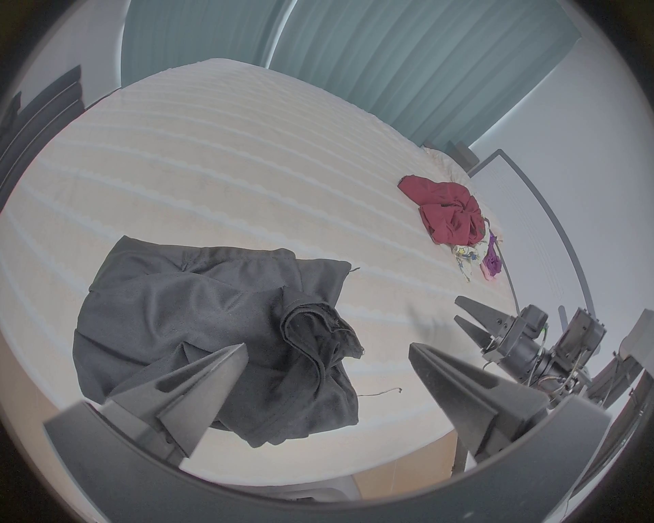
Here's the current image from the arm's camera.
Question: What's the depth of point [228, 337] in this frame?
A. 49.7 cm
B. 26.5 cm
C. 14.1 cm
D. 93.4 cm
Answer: C

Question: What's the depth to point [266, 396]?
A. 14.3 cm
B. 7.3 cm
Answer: A

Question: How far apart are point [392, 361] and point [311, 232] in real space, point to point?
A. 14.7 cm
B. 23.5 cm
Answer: B

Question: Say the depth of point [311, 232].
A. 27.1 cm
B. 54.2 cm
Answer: A

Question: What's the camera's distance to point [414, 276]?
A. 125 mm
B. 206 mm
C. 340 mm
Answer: C

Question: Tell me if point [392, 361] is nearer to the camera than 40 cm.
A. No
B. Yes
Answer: B

